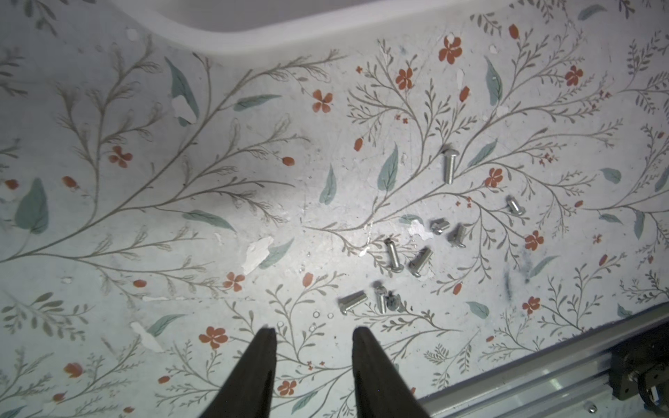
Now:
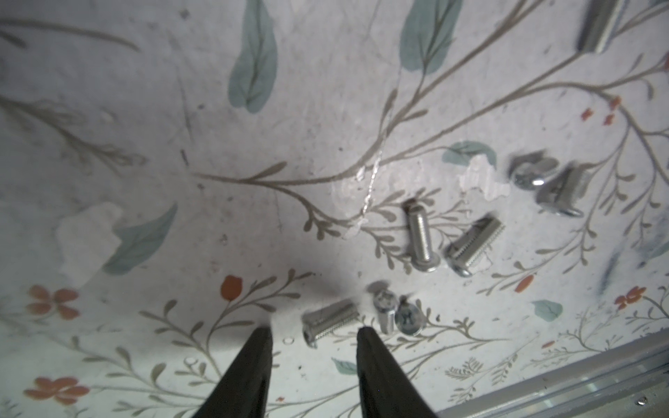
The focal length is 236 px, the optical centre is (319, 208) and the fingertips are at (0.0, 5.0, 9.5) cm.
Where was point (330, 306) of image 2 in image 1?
[352, 294]
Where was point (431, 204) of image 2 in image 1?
[397, 241]
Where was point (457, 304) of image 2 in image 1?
[421, 300]
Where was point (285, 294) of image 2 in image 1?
[331, 285]
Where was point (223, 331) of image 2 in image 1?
[299, 305]
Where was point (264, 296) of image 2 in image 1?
[321, 285]
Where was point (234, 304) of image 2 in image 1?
[307, 289]
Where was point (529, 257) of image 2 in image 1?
[454, 272]
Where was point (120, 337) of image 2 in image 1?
[253, 304]
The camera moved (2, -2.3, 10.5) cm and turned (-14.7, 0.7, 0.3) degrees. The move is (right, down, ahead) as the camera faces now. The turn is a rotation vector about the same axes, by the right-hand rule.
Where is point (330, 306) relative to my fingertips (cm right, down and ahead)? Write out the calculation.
Same point in image 1: (352, 294)
Lens distortion: small
Without the rotation = (352, 294) rotated by (14.7, -0.7, -0.3) degrees = (348, 230)
Parallax in y = 230 - 306 = -76 px
Pixels from centre = 230 - 208 = 22 px
Depth = (focal length * move down - pixels from centre * move ahead) / parallax = (236 * (-2.3) - 22 * 10.5) / (-76) = (-542.8 - 231) / (-76) = -773.8 / (-76) = 10.2 cm
Right of the camera ≈ 0.5 cm
Down from the camera ≈ 4.0 cm
Offset = (right, down, depth) - fingertips = (0.5, 4.0, 10.2) - (0.0, 5.0, 9.5) = (0.5, -1.0, 0.7) cm
Would closing now pinch that exact spot? maybe
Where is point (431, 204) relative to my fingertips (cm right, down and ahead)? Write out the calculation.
Same point in image 1: (397, 241)
Lens distortion: small
Without the rotation = (397, 241) rotated by (14.7, -0.7, -0.3) degrees = (394, 180)
Parallax in x = 394 - 431 = -37 px
Pixels from centre = 394 - 319 = 75 px
Depth = (focal length * move right - pixels from centre * move ahead) / parallax = (236 * 2 - 75 * 10.5) / (-37) = (472 - 787.5) / (-37) = -315.5 / (-37) = 8.5 cm
Right of the camera = (x - centre x) * depth / focal length = (431 - 319) * 8.5 / 236 = 4.0 cm
Down from the camera = (y - centre y) * depth / focal length = (204 - 208) * 8.5 / 236 = -0.1 cm
Offset = (right, down, depth) - fingertips = (4.0, -0.1, 8.5) - (0.0, 5.0, 9.5) = (4.0, -5.1, -1.0) cm
Would closing now pinch that exact spot? no
